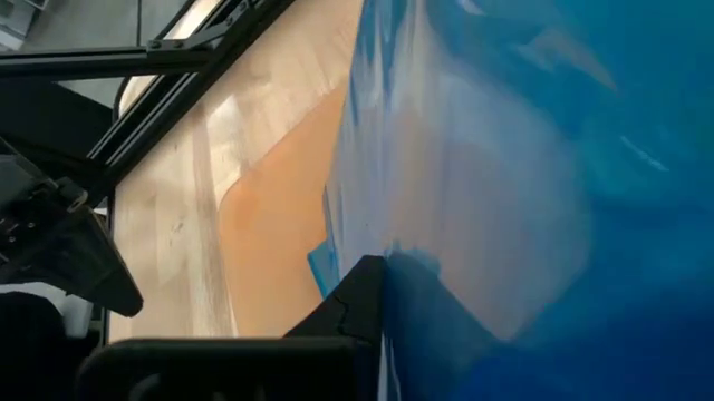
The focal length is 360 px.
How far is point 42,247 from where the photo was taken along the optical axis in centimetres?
21.5

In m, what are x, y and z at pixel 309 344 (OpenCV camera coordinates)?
(-0.005, 0.014, 0.036)

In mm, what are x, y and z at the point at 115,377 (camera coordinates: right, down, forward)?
(-25, 18, 37)

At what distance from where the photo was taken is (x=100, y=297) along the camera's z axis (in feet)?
0.759

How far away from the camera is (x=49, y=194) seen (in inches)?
8.51

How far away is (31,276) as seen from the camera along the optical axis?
213 mm

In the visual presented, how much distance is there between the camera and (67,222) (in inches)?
8.67

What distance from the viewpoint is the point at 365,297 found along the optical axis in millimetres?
75

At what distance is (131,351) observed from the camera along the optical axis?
1.41 inches

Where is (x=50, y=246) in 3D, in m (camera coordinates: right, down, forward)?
(-0.185, 0.027, 0.217)

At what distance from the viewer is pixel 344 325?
6.3 centimetres

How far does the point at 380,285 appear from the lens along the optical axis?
0.268 feet
